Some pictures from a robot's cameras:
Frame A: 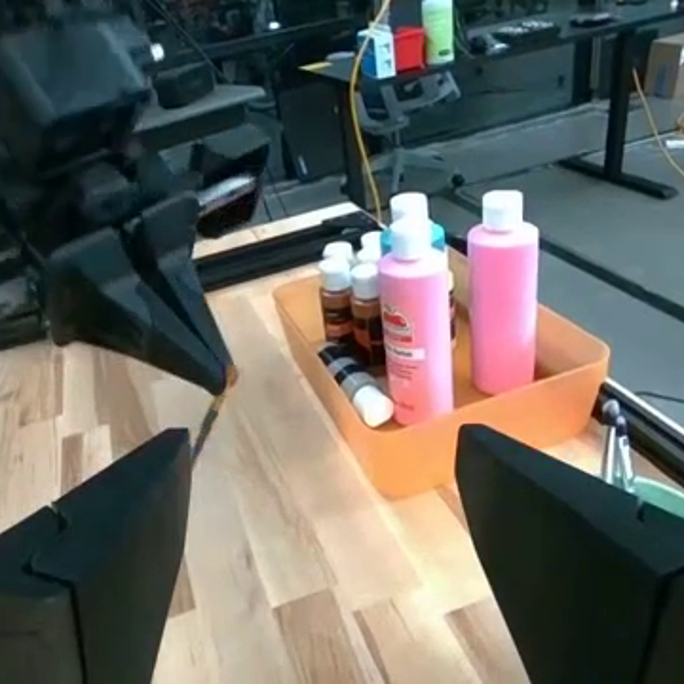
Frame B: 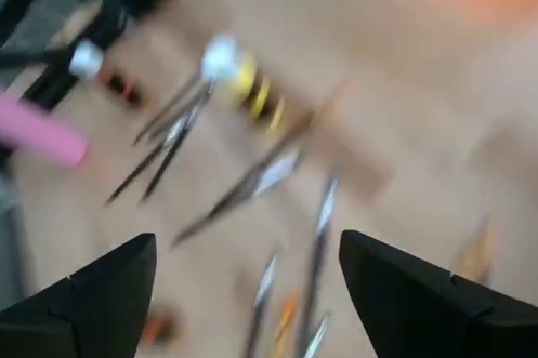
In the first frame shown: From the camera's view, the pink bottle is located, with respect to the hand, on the right.
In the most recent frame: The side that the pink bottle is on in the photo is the left.
